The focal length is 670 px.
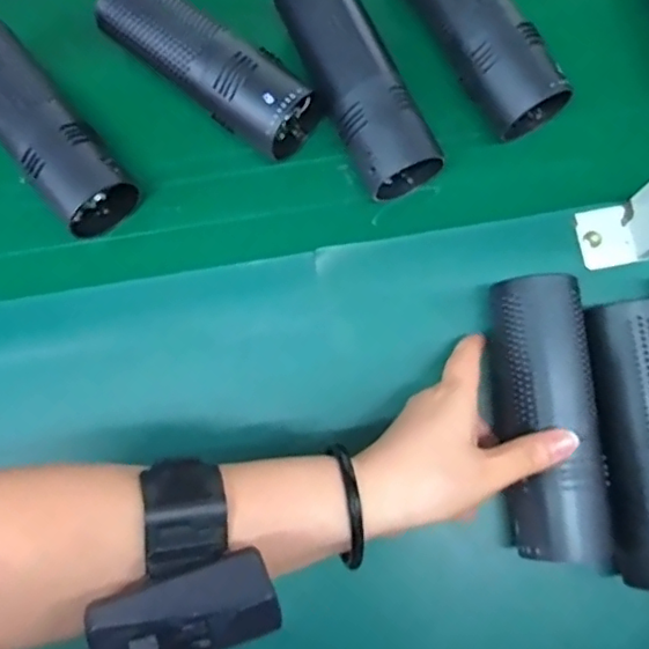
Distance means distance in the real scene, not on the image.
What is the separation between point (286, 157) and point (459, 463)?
0.843ft

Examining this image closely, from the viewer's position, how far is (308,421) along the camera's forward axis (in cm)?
44.4

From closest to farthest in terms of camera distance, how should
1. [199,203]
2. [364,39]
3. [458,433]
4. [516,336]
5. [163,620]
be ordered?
[163,620]
[458,433]
[516,336]
[364,39]
[199,203]

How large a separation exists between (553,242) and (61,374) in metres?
0.343

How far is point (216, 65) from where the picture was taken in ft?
1.429

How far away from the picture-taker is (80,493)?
289mm

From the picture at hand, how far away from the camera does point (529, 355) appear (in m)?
0.392

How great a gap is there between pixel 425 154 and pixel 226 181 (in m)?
0.147

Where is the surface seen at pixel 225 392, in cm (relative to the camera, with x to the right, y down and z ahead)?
(-6.6, 4.5, 45.2)

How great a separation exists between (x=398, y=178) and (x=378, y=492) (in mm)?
223

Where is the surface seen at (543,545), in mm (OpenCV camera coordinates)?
(122, 123, 373)

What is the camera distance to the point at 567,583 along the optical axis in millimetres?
422

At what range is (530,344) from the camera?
15.50 inches

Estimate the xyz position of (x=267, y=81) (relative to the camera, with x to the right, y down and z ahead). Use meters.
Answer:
(-0.037, -0.158, 0.432)

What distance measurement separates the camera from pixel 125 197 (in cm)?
47.0

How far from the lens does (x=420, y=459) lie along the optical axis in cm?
33.6

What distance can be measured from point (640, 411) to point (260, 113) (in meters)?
0.292

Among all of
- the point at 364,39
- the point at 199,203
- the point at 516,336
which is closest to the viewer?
the point at 516,336

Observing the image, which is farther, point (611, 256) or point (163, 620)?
point (611, 256)

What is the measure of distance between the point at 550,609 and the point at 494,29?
37.4 cm

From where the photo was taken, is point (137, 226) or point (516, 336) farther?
point (137, 226)

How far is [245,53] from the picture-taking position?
435mm

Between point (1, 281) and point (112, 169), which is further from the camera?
point (1, 281)
